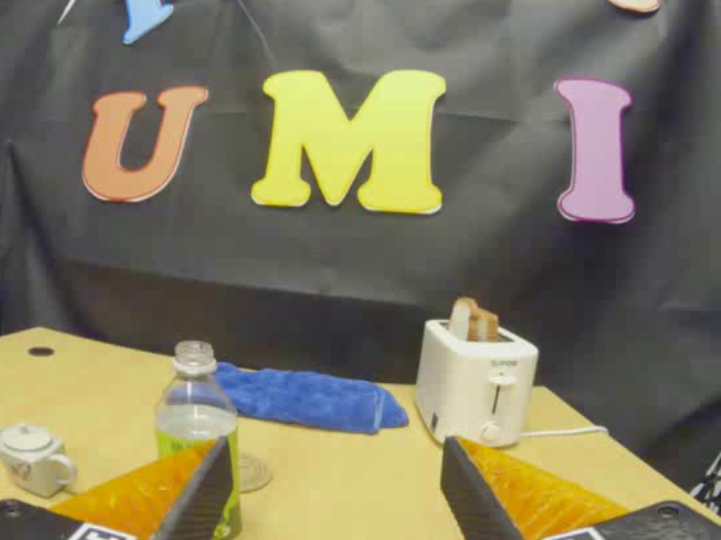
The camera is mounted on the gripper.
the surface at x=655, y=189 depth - 0.62m
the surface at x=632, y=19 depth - 0.63m
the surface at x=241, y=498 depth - 0.37m
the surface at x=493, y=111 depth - 0.71m
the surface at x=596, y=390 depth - 0.68m
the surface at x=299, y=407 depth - 0.58m
